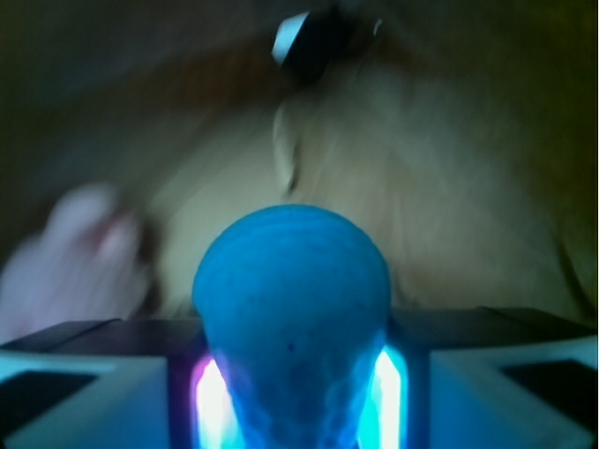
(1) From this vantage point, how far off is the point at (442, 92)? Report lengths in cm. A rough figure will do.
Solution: 11 cm, roughly.
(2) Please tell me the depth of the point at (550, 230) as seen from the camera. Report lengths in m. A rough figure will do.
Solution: Looks like 0.11 m.
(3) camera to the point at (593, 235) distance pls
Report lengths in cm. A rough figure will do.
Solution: 10 cm or so.
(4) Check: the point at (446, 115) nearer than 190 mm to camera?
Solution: yes
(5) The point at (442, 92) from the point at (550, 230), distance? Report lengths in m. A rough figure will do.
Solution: About 0.07 m, straight-line.
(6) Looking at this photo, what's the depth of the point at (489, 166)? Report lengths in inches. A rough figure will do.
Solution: That's 5 in.
